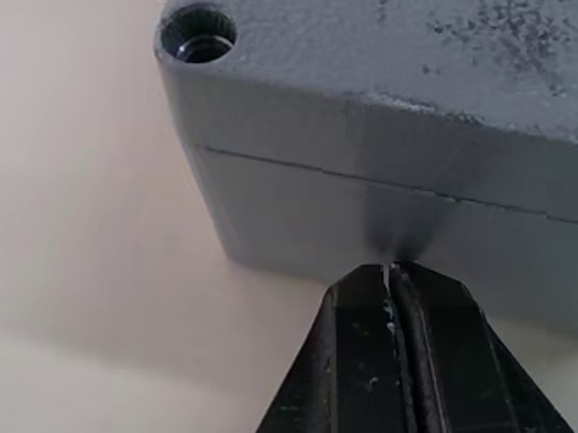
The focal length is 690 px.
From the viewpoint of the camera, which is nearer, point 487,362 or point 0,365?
point 487,362

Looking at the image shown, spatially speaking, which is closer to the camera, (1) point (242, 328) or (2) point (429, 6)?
(2) point (429, 6)

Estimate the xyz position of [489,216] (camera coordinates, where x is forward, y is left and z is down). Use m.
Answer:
(0.078, -0.023, 0.000)

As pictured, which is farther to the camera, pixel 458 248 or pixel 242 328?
pixel 242 328

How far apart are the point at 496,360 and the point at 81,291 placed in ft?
0.235

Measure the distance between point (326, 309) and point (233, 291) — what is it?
0.112ft

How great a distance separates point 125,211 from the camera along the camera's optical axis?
0.121m

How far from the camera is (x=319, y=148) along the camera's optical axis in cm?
7.5

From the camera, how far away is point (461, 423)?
0.062 m

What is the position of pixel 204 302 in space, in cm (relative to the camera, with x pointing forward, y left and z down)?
(11.4, 1.4, 1.4)

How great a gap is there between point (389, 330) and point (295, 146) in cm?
2.3

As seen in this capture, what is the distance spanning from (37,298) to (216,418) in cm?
3.6

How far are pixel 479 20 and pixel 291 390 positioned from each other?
0.042 metres

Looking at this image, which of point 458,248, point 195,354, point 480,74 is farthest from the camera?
point 195,354

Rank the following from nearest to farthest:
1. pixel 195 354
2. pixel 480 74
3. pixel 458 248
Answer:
pixel 480 74
pixel 458 248
pixel 195 354

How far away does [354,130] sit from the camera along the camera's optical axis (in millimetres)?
70

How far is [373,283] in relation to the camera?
8.7 centimetres

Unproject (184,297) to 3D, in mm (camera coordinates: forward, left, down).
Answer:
(115, 17, 13)

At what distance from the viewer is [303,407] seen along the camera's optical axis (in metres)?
0.068

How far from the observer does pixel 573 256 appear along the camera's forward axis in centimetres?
8.2

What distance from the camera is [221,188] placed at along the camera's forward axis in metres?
0.088

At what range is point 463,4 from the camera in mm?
70
